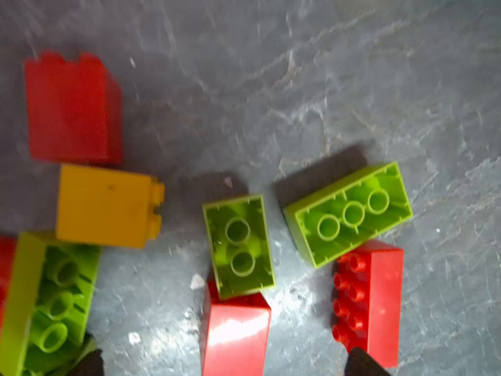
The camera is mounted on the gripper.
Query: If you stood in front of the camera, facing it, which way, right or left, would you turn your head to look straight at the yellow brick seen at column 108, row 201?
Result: right
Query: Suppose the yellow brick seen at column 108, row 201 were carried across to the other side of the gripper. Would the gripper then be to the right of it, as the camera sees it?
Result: no
